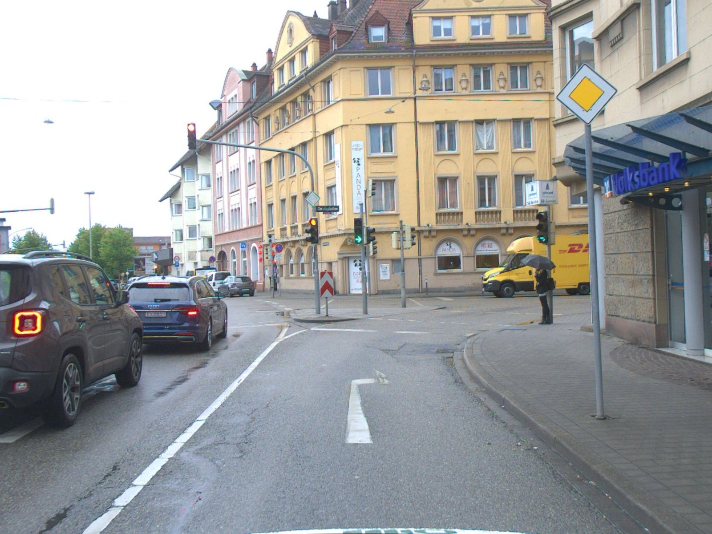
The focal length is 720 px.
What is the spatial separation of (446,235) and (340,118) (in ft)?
30.5

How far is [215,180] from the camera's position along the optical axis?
232ft

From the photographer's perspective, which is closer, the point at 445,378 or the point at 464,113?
the point at 445,378

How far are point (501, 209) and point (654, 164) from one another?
1324 inches

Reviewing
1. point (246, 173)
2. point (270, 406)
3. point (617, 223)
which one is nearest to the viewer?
point (270, 406)

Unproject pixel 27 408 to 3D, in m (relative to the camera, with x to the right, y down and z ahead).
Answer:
(-3.64, 1.49, 8.00)

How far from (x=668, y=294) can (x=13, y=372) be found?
400 inches

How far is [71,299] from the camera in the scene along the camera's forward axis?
7258 millimetres

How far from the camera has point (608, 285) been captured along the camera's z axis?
1470 centimetres

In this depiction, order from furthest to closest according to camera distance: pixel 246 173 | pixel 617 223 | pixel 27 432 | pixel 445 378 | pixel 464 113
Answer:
pixel 246 173, pixel 464 113, pixel 617 223, pixel 445 378, pixel 27 432

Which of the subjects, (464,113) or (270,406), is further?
(464,113)

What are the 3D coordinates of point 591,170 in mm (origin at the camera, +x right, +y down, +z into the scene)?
(3855, -1501, 11706)

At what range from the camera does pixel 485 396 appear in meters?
8.60

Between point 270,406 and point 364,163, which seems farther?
point 364,163

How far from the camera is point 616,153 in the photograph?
10.1 meters

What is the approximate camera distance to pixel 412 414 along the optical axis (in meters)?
7.48

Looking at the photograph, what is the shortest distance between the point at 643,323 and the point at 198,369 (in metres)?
7.82

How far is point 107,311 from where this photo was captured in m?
8.36

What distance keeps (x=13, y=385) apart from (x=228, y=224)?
61.0 metres

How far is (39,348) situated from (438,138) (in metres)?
38.2

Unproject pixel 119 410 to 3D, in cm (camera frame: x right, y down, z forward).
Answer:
(-258, 149, 789)

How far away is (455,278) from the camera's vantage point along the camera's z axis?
141 ft

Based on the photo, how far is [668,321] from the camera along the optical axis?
12212mm
